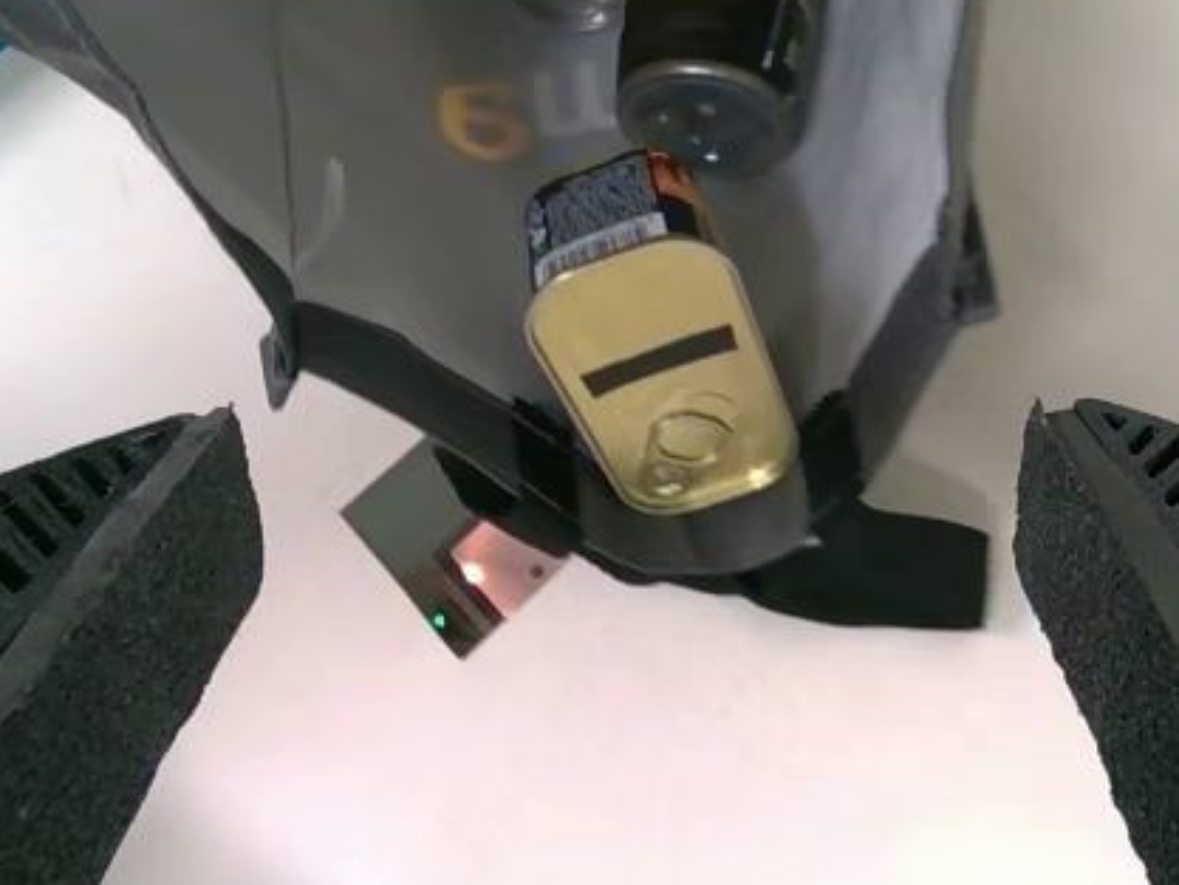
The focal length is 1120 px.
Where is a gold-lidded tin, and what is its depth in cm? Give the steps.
Pixel: (643, 332)
Endpoints: (549, 377), (744, 301)
Size in pixels = √((744 − 549)² + (377 − 301)²) = 209 px
True size ≈ 5.5 cm
Depth = focal length × true size / size in pixels = 1120 × 5.5 / 209 = 29.5 cm
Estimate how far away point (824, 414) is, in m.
0.320
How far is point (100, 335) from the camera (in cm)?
42.2
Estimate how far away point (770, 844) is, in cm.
30.5
